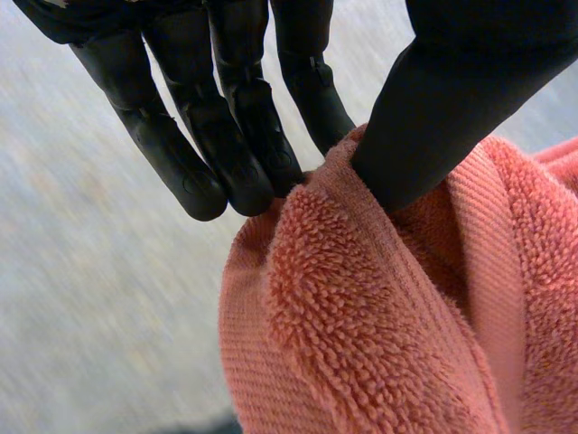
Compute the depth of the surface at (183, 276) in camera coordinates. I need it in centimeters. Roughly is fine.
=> about 54 cm
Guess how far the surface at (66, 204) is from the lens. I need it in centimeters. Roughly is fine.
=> about 49 cm
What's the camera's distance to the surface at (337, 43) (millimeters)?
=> about 695 mm
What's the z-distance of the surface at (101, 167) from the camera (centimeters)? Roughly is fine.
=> about 51 cm
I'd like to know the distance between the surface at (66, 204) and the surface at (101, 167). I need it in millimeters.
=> about 70 mm
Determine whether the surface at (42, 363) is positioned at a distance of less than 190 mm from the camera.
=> no
